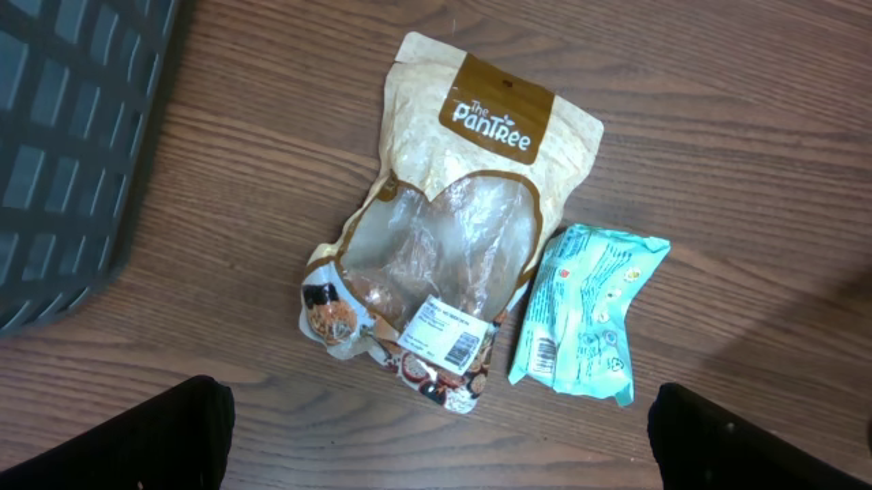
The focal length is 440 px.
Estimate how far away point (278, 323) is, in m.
0.301
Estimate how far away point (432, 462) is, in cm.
30.8
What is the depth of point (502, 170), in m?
0.284
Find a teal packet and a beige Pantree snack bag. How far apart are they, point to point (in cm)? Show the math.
Teal packet: pixel (601, 263), depth ~ 28.5 cm
Beige Pantree snack bag: pixel (413, 286), depth ~ 27.6 cm
Difference in the image plane ~ 12.2 cm
Depth difference = 28.5 - 27.6 = 0.9 cm
Total distance = sqrt(difference in the image plane**2 + depth difference**2) = sqrt(12.2**2 + 0.9**2) = 12.2 cm
